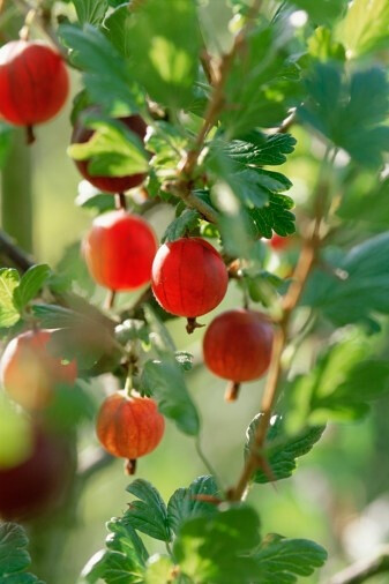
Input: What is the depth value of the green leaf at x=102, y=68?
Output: 29.1 cm
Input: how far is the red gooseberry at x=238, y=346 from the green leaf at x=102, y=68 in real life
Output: 12.1 cm
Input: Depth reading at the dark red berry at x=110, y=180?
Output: 37.8 cm
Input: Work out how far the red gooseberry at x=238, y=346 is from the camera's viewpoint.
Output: 39.4 cm
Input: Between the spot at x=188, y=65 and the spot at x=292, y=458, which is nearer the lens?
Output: The spot at x=188, y=65
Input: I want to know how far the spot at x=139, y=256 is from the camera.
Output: 40.9 cm
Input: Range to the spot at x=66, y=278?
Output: 37.8 cm
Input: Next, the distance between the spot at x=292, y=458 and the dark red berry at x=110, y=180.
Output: 8.4 cm
